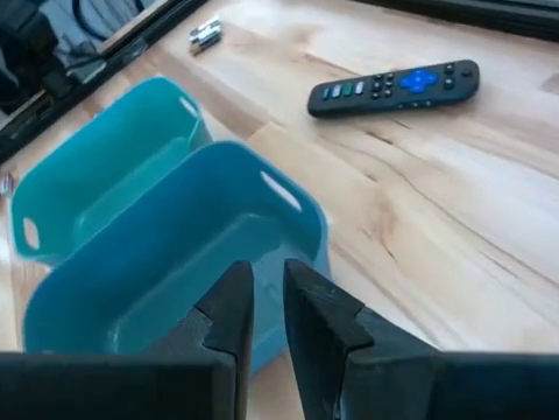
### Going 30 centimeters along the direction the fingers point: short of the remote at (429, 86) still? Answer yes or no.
No.

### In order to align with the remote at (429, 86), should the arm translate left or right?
Right.

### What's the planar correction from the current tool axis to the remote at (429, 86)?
15.3 centimeters right / 4.5 centimeters up.

